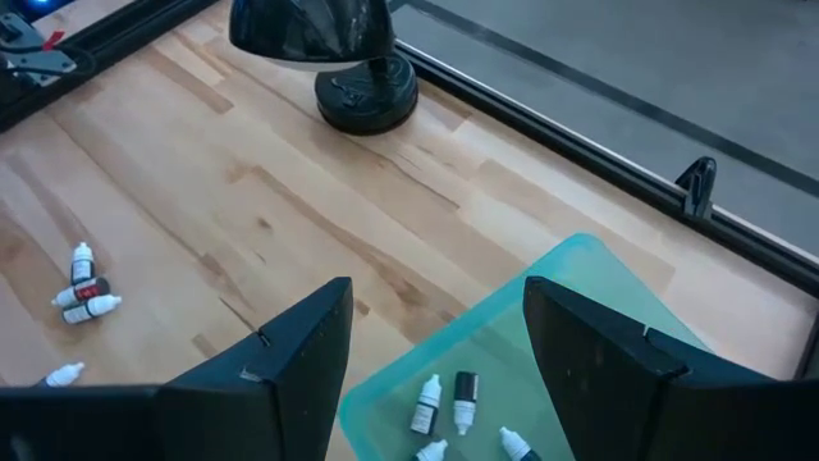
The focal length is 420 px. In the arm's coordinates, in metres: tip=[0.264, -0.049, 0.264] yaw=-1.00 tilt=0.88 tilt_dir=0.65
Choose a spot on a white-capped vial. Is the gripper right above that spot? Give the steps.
White-capped vial: pixel (425, 416)
Where the gripper would land: (450, 413)
Offset right in the picture ≈ -0.022 m
Offset up in the picture ≈ -0.004 m
Picture right, in the arm's axes = (cos(yaw), sin(yaw)) = (cos(-1.00), sin(-1.00)) = (0.540, -0.841)
Picture up, in the arm's axes = (-sin(yaw), cos(yaw)) = (0.841, 0.540)
Move = offset right * picture right + offset up * picture up = -0.022 * (0.540, -0.841) + (-0.004) * (0.841, 0.540) = (-0.015, 0.016) m
Target = tip + move = (0.264, -0.049) + (-0.015, 0.016) = (0.249, -0.033) m
Length of the move = sqrt((-0.015)^2 + 0.016^2) = 0.022 m
Lined up (within 0.02 m)? 0.022 >= 0.02, so no
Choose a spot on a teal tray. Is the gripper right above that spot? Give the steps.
Teal tray: pixel (481, 346)
Where the gripper would land: (450, 413)
Offset right in the picture ≈ 0.030 m
Offset up in the picture ≈ 0.056 m
Picture right, in the arm's axes = (cos(yaw), sin(yaw)) = (cos(-1.00), sin(-1.00)) = (0.540, -0.841)
Picture up, in the arm's axes = (-sin(yaw), cos(yaw)) = (0.841, 0.540)
Move = offset right * picture right + offset up * picture up = 0.030 * (0.540, -0.841) + 0.056 * (0.841, 0.540) = (0.063, 0.005) m
Target = tip + move = (0.264, -0.049) + (0.063, 0.005) = (0.327, -0.044) m
Length of the move = sqrt(0.063^2 + 0.005^2) = 0.063 m
Lined up (within 0.02 m)? 0.063 >= 0.02, so no
